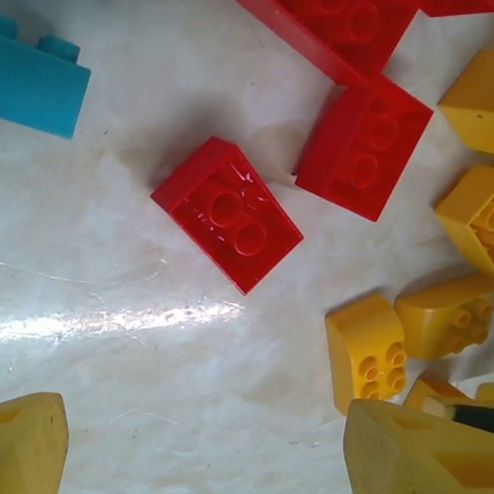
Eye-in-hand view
how far r the fingers from the red brick
Roughly is fine. Tell me briefly.
approx 9 centimetres
